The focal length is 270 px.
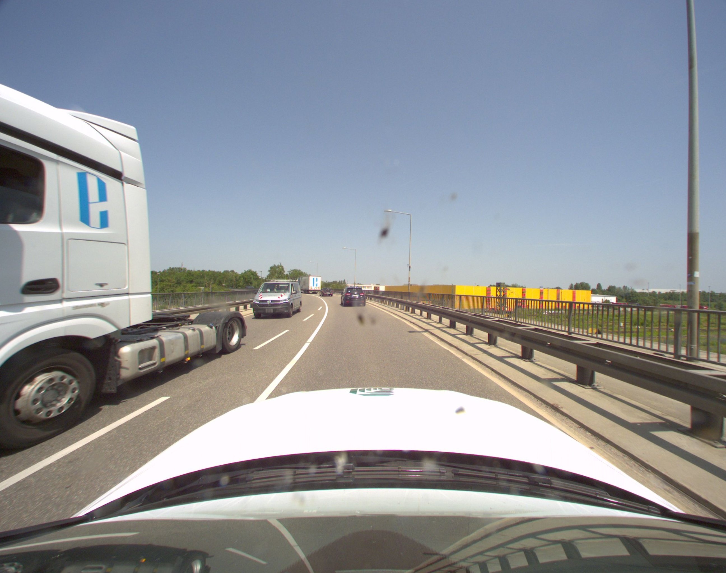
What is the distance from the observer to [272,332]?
9207mm

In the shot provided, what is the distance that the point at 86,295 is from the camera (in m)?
3.12

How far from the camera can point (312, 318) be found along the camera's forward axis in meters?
13.4

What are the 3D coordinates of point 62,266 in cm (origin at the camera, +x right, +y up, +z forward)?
(-325, 20, 289)

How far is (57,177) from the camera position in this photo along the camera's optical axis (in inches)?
107

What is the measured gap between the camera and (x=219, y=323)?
6112mm

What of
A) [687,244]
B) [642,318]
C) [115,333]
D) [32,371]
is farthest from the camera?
[642,318]

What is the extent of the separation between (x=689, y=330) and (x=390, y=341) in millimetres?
5807

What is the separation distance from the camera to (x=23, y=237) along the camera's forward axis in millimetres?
2581

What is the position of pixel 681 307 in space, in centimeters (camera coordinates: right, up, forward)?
(572, -40, 495)

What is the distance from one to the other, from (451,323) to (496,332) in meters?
3.48

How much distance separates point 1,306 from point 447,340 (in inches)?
289

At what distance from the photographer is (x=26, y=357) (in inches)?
102

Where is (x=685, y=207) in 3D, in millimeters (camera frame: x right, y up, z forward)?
(6103, 1475, 5221)

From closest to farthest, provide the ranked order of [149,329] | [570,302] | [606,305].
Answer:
[149,329]
[606,305]
[570,302]

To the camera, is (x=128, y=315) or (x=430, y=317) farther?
(x=430, y=317)

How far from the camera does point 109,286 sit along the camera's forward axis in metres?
3.42

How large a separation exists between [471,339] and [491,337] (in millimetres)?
581

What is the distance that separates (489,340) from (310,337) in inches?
194

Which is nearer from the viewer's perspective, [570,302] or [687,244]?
[687,244]

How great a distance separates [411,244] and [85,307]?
2464 centimetres

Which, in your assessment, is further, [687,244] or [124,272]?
[687,244]

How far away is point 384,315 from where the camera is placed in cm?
1402
